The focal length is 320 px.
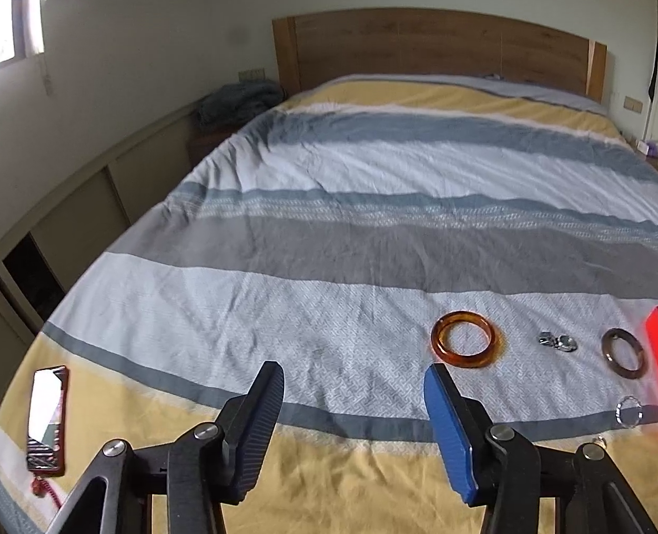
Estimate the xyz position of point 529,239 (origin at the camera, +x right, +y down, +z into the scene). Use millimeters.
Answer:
(326, -50, 457)

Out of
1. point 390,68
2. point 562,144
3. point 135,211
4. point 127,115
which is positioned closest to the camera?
point 562,144

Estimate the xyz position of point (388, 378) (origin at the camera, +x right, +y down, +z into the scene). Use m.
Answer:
(0.060, 0.114, 0.314)

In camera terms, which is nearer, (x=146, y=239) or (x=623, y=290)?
(x=623, y=290)

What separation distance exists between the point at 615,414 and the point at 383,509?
0.883 ft

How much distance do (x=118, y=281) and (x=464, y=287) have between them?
1.751 ft

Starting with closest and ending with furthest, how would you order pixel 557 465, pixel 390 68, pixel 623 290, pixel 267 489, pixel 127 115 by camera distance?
pixel 557 465
pixel 267 489
pixel 623 290
pixel 127 115
pixel 390 68

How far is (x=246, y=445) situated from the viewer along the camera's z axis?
0.074 metres

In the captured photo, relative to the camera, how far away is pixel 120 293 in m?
0.438

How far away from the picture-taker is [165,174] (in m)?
1.463

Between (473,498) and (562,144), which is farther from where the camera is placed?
(562,144)

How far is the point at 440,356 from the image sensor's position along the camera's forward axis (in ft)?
1.064

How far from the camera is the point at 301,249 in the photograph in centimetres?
49.9

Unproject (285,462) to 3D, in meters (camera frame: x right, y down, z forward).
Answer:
(-0.041, 0.172, 0.248)

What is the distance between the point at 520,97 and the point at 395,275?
1.295 meters

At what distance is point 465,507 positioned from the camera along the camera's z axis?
0.649 feet

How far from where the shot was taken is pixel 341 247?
19.51 inches

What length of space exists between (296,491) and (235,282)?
29.2 centimetres

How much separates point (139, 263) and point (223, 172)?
364 mm

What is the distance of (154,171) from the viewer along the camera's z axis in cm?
137.6

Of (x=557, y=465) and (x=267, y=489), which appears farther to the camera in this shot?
(x=267, y=489)

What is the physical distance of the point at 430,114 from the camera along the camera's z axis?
1083 mm

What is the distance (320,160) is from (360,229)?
343mm
